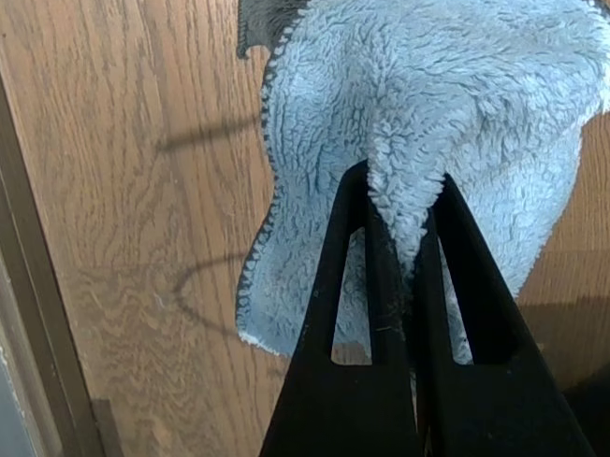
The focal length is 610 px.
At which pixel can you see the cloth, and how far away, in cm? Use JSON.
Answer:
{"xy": [437, 107], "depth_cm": 12.4}

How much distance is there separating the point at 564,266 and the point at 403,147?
440 mm

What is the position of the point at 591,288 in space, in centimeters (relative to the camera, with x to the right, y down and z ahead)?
(24.8, 5.2, 51.7)

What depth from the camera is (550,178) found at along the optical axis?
14.7cm

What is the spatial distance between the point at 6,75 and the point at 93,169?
9.1cm

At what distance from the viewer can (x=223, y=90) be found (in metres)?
0.461

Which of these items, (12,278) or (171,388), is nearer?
(12,278)

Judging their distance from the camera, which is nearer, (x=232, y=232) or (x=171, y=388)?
(x=232, y=232)

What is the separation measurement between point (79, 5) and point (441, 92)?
386 mm

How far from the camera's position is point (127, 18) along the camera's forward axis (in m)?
0.441

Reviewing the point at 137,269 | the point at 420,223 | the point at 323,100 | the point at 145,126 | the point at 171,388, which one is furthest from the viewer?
the point at 171,388

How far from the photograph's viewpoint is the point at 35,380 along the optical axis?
51.3cm

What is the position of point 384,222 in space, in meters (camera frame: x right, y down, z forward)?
(0.015, -0.001, 0.119)

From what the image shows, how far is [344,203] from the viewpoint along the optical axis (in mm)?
122

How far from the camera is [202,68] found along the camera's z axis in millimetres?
454

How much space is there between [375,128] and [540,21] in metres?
0.051

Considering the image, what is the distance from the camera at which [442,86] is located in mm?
128

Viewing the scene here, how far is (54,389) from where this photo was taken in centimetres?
53.6
